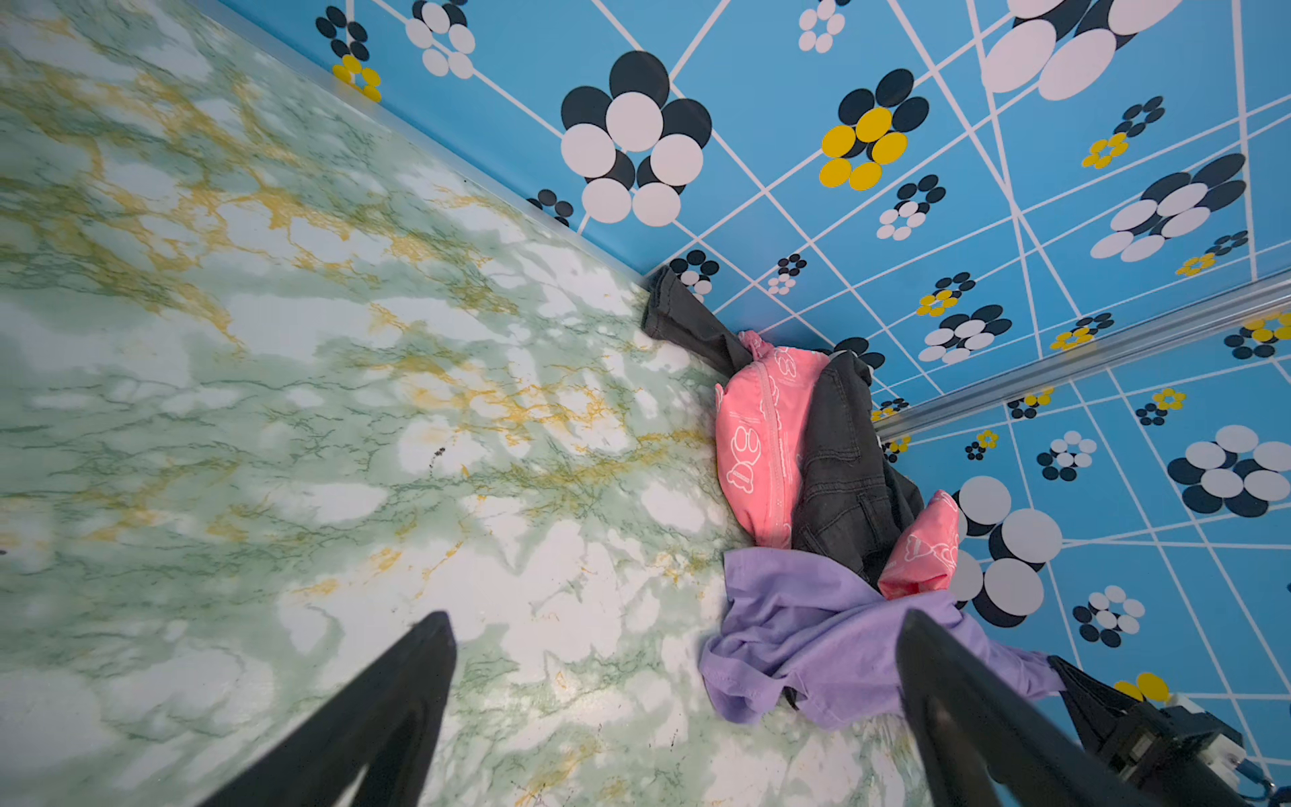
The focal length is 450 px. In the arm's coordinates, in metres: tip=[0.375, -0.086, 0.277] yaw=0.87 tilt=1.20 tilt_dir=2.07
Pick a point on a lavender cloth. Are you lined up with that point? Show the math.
Lavender cloth: pixel (809, 626)
Going straight down, the gripper lands at: (351, 677)
Offset right in the image ≈ 0.366 m
Offset up in the image ≈ 0.043 m
Image right, in the arm's axes = (cos(yaw), sin(yaw)) = (cos(0.87), sin(0.87)) = (0.645, 0.764)
Image up, in the arm's axes = (-sin(yaw), cos(yaw)) = (-0.764, 0.645)
Move = offset right * image right + offset up * image up = 0.366 * (0.645, 0.764) + 0.043 * (-0.764, 0.645) = (0.203, 0.307) m
Target = tip + move = (0.375, -0.086) + (0.203, 0.307) = (0.578, 0.221) m
Distance to move = sqrt(0.203^2 + 0.307^2) = 0.368 m
Lined up (within 0.02 m)? 0.368 >= 0.02, so no
